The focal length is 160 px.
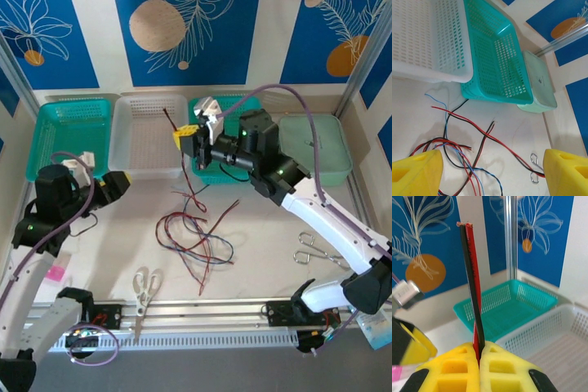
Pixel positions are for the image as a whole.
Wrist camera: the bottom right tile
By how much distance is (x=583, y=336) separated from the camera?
0.58 m

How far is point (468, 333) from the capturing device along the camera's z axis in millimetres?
664

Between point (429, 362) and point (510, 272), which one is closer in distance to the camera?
point (429, 362)

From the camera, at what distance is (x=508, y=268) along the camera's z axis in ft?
2.79

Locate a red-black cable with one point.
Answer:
[473,277]

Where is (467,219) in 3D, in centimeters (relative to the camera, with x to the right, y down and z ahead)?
(-9.1, -30.0, 63.5)

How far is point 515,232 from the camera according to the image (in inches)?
29.26

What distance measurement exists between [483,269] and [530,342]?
39.6cm

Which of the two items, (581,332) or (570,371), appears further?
(581,332)

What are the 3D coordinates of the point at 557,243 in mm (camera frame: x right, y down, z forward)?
(240, -180, 595)

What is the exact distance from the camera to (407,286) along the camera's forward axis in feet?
0.82

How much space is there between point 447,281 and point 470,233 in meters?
0.65

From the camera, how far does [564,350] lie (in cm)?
55.6

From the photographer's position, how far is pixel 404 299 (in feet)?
0.80

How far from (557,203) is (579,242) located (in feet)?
0.48

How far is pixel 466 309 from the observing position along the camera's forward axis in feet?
2.26

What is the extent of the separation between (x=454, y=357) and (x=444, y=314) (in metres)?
0.72

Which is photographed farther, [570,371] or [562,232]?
[562,232]
